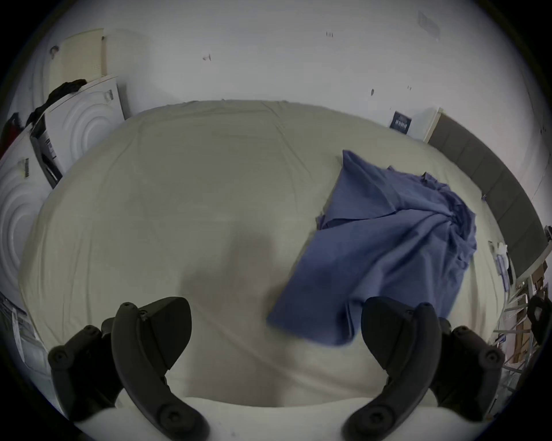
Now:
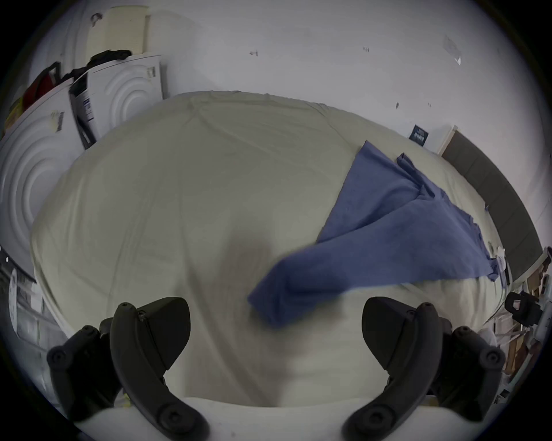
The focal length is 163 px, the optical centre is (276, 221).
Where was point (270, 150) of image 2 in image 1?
[172, 182]
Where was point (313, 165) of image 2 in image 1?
[214, 195]
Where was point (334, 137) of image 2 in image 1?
[272, 141]
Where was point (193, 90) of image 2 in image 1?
[153, 106]
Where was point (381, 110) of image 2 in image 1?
[355, 99]
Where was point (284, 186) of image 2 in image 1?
[163, 237]
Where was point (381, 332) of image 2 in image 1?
on the gripper
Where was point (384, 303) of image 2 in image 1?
on the gripper
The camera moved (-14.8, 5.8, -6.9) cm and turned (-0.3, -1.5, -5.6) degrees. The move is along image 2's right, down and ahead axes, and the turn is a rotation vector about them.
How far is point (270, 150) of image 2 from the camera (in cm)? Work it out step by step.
Same point in image 1: (172, 182)
Lens distortion: too large to triangulate
Depth by eye ≈ 30.3 cm
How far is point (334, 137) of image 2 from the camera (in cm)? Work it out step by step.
Same point in image 1: (272, 141)
Lens distortion: too large to triangulate
Depth by eye ≈ 40.6 cm
